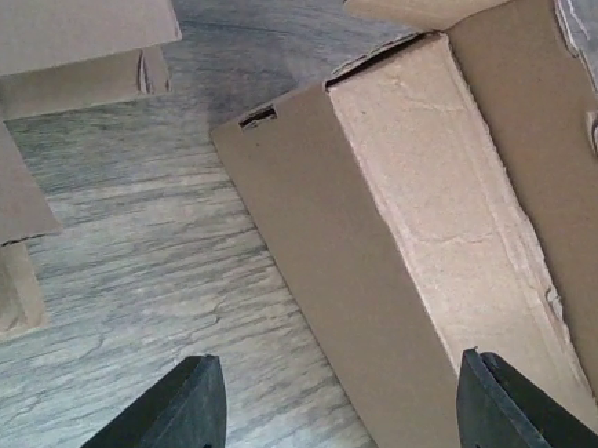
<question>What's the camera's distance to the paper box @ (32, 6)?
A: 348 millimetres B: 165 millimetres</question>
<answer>B: 165 millimetres</answer>
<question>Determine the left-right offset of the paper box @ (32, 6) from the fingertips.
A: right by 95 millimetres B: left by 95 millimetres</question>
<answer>B: left by 95 millimetres</answer>
